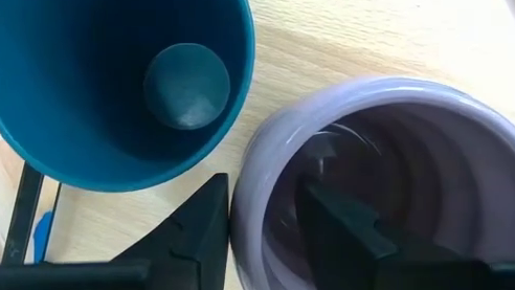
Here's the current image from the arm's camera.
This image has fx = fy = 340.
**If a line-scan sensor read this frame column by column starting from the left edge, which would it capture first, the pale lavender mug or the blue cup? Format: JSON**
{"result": "the blue cup"}

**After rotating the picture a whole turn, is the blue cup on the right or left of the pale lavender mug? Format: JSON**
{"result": "left"}

